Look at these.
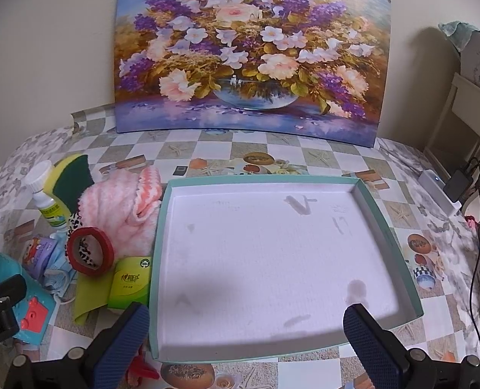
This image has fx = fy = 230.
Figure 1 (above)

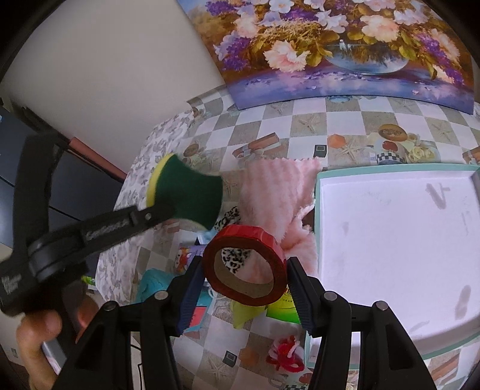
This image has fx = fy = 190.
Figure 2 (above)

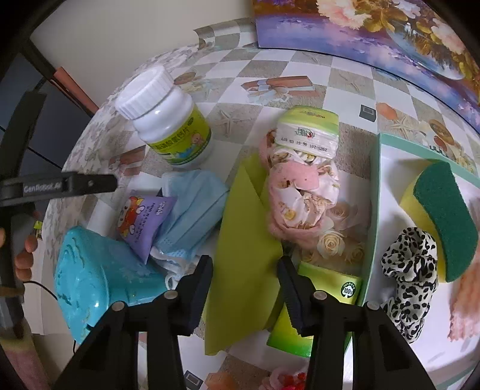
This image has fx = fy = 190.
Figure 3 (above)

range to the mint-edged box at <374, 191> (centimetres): 11
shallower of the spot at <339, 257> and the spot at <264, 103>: spot at <339, 257>
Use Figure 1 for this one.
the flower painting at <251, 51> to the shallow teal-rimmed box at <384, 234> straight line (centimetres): 40
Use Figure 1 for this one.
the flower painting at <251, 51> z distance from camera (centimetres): 40
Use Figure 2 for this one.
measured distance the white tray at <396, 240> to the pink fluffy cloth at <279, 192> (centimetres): 16
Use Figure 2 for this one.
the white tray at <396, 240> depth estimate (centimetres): 16
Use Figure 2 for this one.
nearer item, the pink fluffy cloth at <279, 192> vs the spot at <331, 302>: spot at <331, 302>
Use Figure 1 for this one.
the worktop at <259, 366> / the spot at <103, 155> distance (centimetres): 46
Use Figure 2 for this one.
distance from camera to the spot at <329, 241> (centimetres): 20
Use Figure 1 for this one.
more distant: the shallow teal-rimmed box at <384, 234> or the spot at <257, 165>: spot at <257, 165>
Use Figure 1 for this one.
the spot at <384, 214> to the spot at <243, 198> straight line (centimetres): 23
